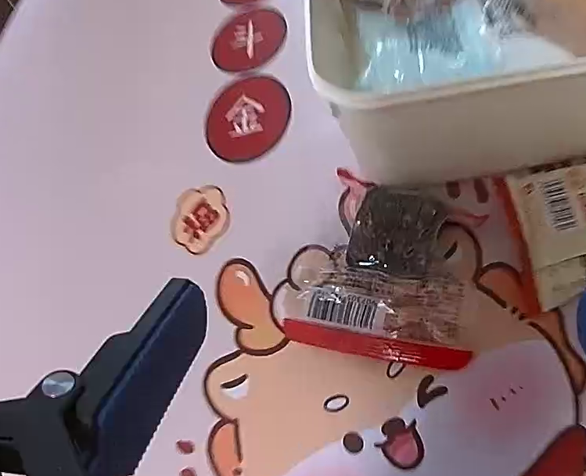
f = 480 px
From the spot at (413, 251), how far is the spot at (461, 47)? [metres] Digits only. 0.105
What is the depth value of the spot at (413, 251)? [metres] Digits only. 0.208
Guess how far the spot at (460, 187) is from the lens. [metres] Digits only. 0.229
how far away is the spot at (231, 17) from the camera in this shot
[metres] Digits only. 0.327
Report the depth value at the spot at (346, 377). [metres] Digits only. 0.213
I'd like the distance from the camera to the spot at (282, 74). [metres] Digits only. 0.291
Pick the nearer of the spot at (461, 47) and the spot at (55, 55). spot at (461, 47)
